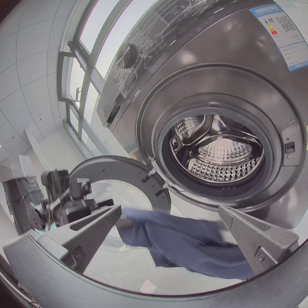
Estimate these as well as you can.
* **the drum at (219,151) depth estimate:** 49 centimetres
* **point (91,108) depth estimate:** 191 centimetres
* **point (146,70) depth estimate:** 17 centimetres
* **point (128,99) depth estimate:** 25 centimetres
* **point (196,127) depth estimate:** 49 centimetres
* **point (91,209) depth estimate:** 14 centimetres
